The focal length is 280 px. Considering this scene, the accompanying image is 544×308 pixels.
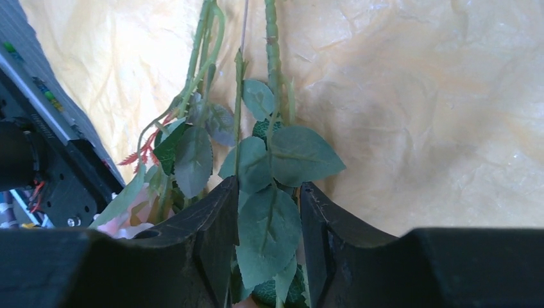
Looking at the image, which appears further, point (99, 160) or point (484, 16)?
point (99, 160)

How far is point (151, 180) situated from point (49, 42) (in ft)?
0.601

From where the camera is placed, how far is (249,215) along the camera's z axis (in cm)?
14.5

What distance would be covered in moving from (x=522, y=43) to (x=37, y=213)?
41.9 centimetres

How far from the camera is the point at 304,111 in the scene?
155mm

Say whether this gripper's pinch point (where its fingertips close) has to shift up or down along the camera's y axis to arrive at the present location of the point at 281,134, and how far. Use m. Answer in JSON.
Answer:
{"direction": "up", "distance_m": 0.027}

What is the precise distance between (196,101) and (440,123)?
12.7 cm

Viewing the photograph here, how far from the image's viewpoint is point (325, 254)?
73 mm

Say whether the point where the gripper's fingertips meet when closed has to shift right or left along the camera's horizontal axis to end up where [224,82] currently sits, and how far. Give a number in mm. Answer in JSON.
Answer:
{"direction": "left", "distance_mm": 27}

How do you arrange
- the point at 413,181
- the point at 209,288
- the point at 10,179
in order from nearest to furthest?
the point at 209,288 < the point at 413,181 < the point at 10,179

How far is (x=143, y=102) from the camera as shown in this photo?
0.648ft

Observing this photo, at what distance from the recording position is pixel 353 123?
14.5 cm

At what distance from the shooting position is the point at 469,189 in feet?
0.421

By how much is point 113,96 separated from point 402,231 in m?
0.218

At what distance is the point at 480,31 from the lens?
116 mm

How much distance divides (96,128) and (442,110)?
249mm

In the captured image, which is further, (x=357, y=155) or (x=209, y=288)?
(x=357, y=155)

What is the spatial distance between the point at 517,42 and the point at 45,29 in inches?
12.56

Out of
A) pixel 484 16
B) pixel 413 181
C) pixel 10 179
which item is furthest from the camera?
pixel 10 179

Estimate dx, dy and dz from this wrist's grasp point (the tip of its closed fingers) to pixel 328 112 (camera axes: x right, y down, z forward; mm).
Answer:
(33, -40, 0)

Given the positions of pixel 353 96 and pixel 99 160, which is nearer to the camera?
pixel 353 96

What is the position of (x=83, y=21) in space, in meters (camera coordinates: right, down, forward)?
(-0.142, -0.100, 0.205)

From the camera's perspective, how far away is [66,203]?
25.5 cm

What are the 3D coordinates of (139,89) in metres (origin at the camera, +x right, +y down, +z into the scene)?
(-0.095, -0.046, 0.196)

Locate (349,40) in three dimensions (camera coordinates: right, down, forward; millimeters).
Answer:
(39, -58, 140)

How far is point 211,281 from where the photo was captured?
8.1 cm

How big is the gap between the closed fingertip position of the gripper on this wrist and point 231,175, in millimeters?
22
